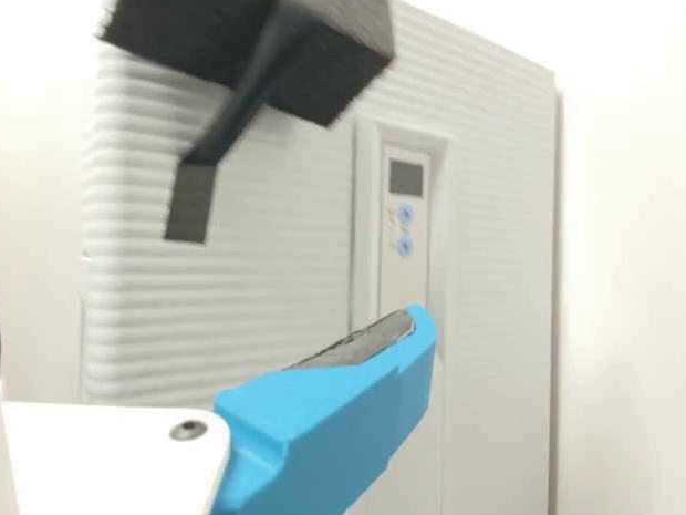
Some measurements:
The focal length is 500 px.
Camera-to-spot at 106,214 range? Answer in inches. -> The depth of the spot at 106,214 is 7 inches.
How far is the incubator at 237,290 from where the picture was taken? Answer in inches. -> The incubator at 237,290 appears at a camera distance of 8 inches.
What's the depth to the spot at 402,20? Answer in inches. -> Looking through the camera, the spot at 402,20 is about 9 inches away.
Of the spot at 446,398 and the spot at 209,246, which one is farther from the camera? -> Measured from the camera, the farther of the spot at 209,246 and the spot at 446,398 is the spot at 446,398.
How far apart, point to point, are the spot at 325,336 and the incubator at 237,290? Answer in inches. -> The spot at 325,336 and the incubator at 237,290 sit about 2 inches from each other.
